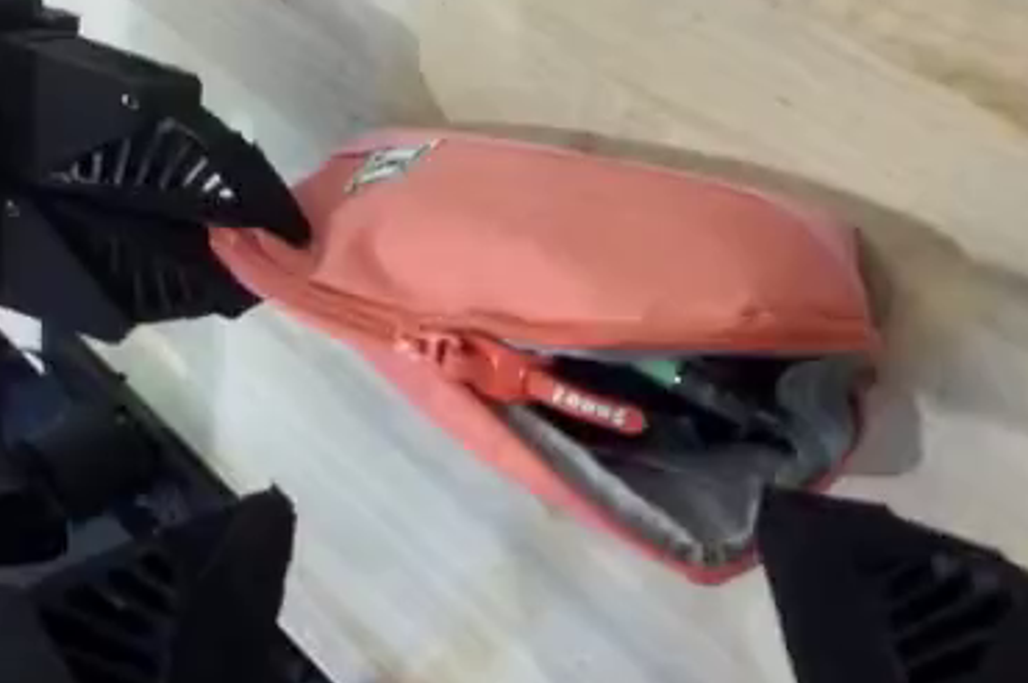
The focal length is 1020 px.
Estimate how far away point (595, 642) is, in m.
0.43
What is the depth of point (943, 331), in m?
0.28
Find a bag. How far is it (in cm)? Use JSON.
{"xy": [604, 306], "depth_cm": 25.2}
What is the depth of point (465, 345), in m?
0.28
